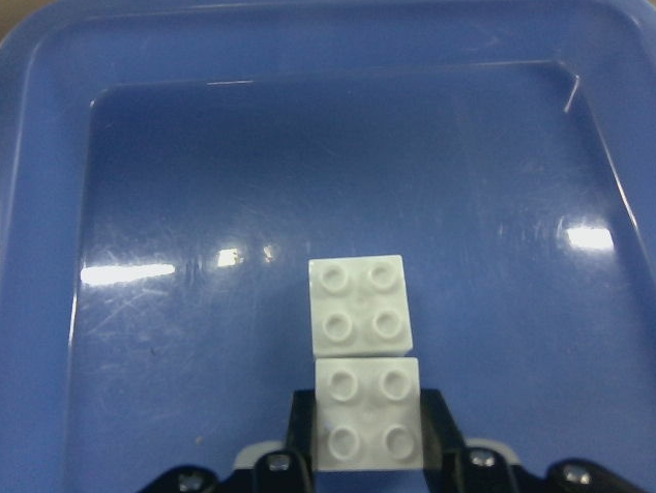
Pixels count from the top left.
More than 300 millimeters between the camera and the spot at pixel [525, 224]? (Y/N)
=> N
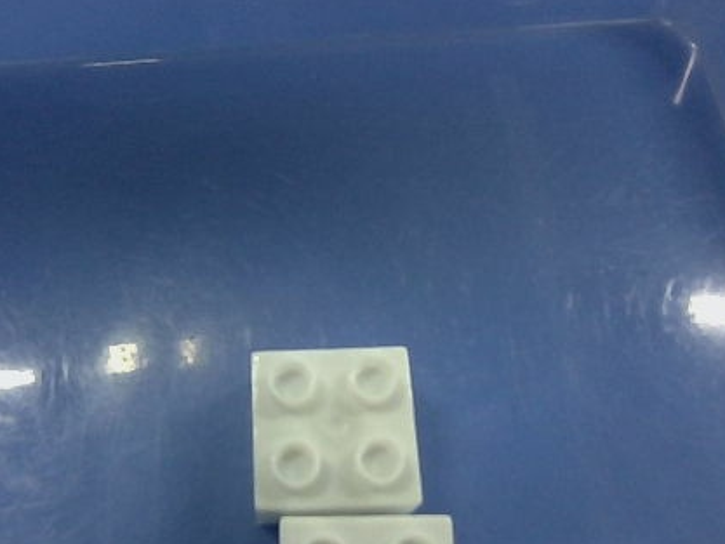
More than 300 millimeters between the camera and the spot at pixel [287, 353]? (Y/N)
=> N
